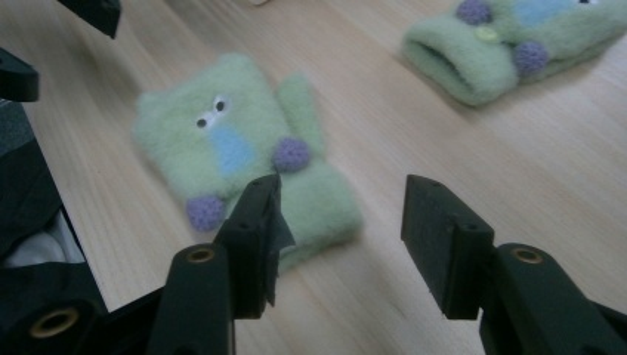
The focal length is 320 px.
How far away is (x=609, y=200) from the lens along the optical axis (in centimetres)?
14.1

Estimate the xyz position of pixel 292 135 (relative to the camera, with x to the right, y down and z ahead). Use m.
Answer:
(-0.009, -0.019, 0.146)

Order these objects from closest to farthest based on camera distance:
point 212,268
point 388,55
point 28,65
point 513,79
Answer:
1. point 212,268
2. point 28,65
3. point 513,79
4. point 388,55

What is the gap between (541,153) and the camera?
0.153 meters

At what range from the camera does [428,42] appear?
169 mm

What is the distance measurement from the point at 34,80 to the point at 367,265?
0.157 m

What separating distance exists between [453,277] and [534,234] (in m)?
0.090

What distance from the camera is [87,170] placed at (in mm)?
165

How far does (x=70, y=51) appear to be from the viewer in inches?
8.20

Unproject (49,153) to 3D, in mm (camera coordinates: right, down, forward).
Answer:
(-142, -13, 172)

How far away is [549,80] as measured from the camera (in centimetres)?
17.3

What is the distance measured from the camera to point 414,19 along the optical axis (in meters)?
0.200

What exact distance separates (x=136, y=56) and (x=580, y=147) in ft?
0.828

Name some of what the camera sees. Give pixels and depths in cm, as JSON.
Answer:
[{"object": "fuzzy green mitten", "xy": [238, 156], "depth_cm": 13.5}]

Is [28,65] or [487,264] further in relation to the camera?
[28,65]

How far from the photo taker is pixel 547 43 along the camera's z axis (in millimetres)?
158

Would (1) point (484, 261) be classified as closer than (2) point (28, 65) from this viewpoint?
Yes

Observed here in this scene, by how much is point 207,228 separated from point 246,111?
54 millimetres
